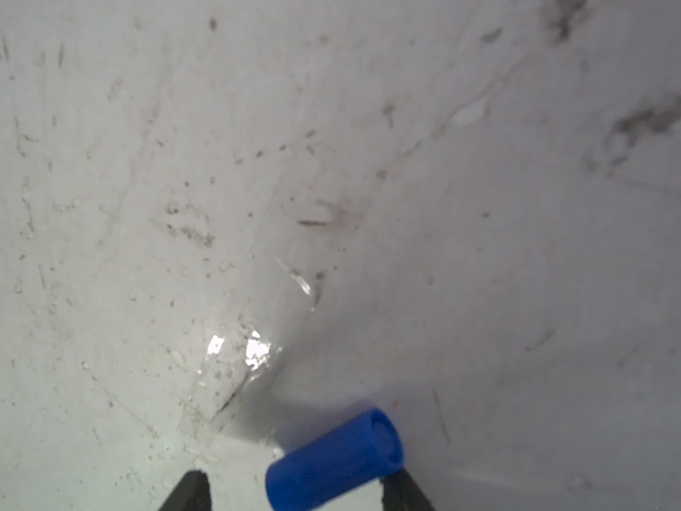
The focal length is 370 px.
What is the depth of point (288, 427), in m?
0.101
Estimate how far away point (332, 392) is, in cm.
9.3
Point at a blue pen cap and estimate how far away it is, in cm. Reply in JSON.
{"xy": [358, 452], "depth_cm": 8.5}
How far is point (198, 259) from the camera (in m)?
0.093
